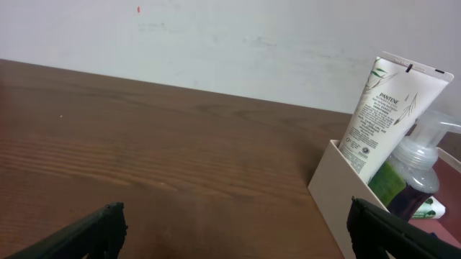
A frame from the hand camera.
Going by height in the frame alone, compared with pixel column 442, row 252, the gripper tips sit higher.
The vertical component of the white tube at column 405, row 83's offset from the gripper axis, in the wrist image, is 11 mm up.
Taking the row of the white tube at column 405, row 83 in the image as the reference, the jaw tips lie below it.
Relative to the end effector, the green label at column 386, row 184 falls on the right.
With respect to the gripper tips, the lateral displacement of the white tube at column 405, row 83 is 179 mm to the right.
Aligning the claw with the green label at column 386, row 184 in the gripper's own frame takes 186 mm to the right and 108 mm down.
